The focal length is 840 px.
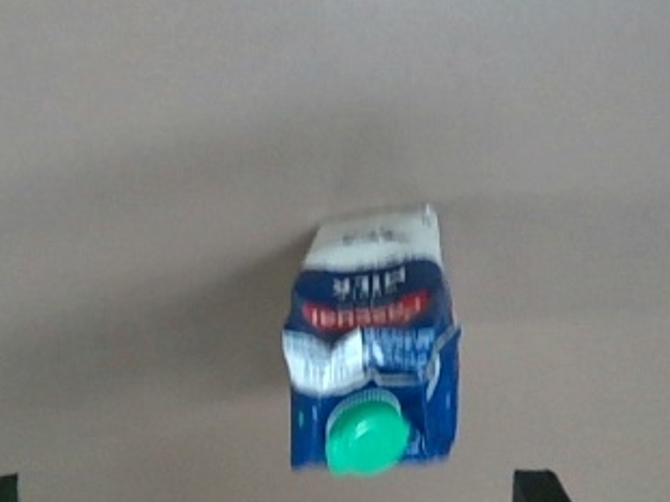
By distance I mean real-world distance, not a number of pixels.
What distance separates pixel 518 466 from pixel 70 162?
34.9 cm

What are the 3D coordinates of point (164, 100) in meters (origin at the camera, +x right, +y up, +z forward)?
(-0.104, 0.092, 0.502)

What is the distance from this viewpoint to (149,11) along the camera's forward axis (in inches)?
19.21

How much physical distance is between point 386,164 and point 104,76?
0.18m

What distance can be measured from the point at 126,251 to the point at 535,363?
0.27 m

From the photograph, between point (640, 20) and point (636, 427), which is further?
point (636, 427)

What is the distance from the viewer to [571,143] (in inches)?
19.93

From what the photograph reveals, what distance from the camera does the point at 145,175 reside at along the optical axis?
1.685 ft

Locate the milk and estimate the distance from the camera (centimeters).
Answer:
(373, 371), 33.1 centimeters

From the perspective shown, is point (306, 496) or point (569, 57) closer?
point (569, 57)

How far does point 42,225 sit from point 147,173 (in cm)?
7.6

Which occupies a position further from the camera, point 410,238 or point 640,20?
point 640,20

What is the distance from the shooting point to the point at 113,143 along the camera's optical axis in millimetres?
509

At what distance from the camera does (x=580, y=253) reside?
0.52 meters

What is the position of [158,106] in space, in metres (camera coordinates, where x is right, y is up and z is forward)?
(-0.108, 0.088, 0.503)

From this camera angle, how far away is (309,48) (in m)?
0.49

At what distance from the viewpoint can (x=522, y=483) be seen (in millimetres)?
149

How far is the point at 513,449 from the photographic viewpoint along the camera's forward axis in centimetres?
55.8
